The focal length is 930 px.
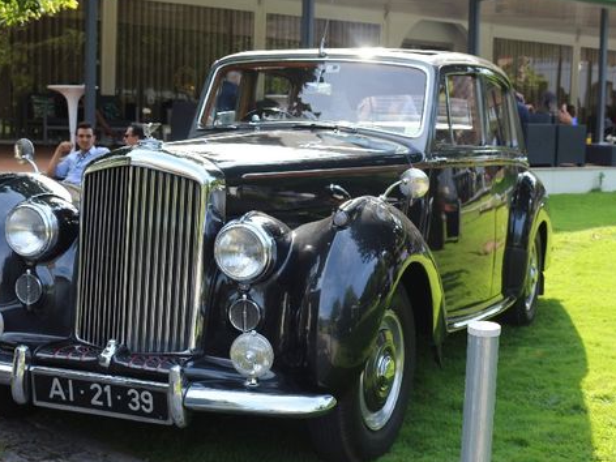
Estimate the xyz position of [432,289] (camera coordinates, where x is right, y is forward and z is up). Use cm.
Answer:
(59, 437, -27)

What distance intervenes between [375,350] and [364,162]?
979 millimetres

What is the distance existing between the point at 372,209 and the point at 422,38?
58.8 ft

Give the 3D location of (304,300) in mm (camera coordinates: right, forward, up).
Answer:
(-13, 3695, -276)

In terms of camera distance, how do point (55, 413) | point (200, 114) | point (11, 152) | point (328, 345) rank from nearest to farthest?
point (328, 345) < point (55, 413) < point (200, 114) < point (11, 152)

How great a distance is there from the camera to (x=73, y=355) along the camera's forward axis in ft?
12.7

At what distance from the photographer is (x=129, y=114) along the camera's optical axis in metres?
17.2

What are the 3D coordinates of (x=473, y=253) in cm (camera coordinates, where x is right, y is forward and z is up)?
(97, 544, -13)

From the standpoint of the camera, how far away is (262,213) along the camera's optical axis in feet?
13.2

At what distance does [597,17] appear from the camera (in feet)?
64.4

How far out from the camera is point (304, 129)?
512 cm

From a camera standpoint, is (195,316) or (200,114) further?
(200,114)

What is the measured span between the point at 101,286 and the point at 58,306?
0.29 metres

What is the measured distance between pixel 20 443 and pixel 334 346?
1.66m

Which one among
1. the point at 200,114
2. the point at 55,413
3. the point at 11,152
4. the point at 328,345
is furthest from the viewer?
the point at 11,152

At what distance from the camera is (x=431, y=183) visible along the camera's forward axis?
16.3ft

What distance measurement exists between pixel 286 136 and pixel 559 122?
1438cm

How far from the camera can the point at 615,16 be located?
19.3 meters

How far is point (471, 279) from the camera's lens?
5441 mm

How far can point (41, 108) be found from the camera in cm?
1584

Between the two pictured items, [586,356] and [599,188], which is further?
[599,188]

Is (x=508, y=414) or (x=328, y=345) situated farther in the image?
(x=508, y=414)

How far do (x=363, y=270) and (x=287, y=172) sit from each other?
670 millimetres
